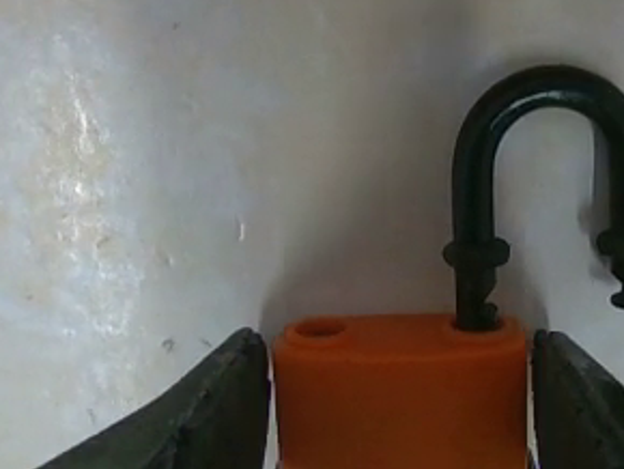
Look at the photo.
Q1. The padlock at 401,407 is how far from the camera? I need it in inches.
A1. It's roughly 5.2in from the lens.

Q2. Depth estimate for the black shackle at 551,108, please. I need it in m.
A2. That's 0.133m.

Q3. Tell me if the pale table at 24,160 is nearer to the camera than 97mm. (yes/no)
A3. No

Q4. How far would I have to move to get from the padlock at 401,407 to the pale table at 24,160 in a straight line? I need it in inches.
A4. Best guess: 3.0in.

